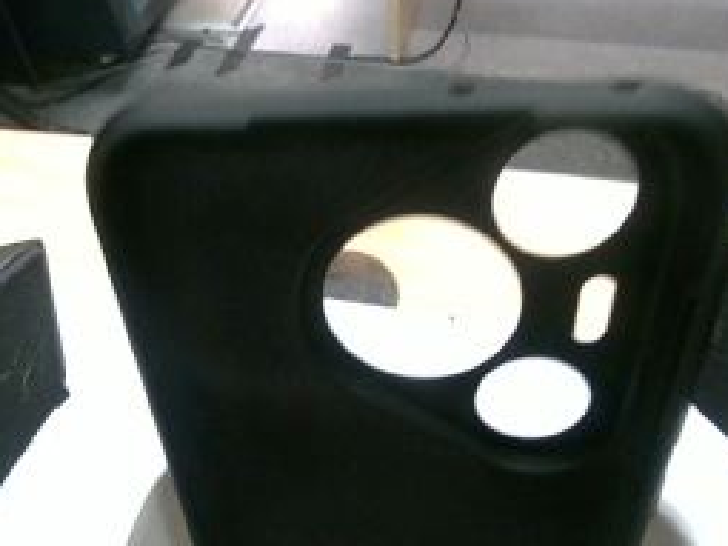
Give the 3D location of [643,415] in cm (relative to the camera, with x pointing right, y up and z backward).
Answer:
(4.0, -2.0, -9.1)

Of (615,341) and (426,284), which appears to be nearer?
(615,341)

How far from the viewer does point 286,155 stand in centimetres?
7.3

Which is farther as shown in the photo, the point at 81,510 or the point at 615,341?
the point at 81,510

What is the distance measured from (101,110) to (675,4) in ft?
4.517

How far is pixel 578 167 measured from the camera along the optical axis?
1.206m

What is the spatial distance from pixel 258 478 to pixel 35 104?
60.80 inches

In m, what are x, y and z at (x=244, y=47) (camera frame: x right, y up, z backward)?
(-0.298, 0.560, -1.518)

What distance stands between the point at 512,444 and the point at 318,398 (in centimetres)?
3.1

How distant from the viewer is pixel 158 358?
87 mm

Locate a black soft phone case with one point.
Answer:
[403, 358]

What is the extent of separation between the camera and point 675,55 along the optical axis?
4.642 ft

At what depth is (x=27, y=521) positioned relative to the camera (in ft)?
0.649

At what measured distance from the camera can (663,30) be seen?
147.1 cm

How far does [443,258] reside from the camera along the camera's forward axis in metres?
0.285

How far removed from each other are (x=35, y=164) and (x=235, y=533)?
30.6 cm

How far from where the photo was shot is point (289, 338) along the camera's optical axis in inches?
3.38

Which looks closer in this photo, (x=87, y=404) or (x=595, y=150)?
(x=87, y=404)
